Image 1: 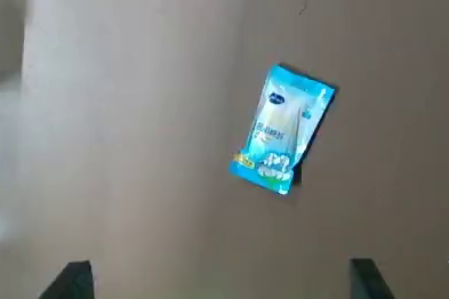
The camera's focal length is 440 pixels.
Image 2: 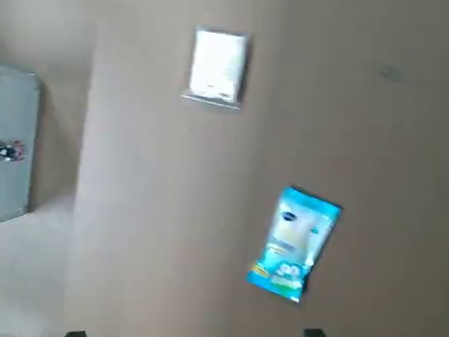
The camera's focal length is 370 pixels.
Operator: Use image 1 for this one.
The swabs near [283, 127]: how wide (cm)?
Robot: 8.9
